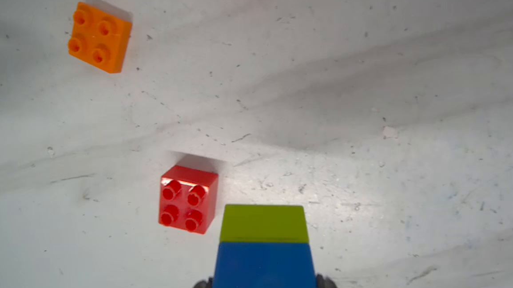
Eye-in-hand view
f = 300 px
What is the maximum extent of the lime green brick at (252, 223)? Report lengths in centimetres.

3.0 centimeters.

How far does the camera sit from the blue lego brick at (264, 282)? Report lengths in centimetres.

8.7 centimeters.

